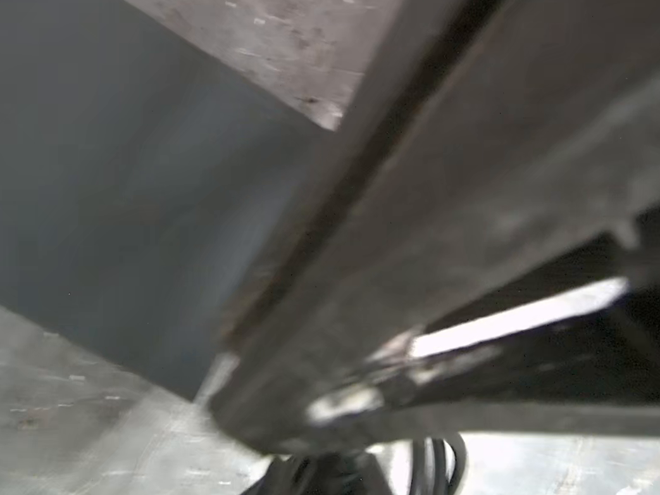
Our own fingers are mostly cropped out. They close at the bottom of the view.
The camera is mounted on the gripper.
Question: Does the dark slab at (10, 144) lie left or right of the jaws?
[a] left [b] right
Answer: [a]

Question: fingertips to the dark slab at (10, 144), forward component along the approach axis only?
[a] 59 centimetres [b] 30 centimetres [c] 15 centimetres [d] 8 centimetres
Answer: [d]

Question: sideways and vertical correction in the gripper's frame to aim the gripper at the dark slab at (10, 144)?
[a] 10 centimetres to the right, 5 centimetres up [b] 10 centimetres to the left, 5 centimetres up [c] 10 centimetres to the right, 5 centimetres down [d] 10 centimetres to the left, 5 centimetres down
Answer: [b]

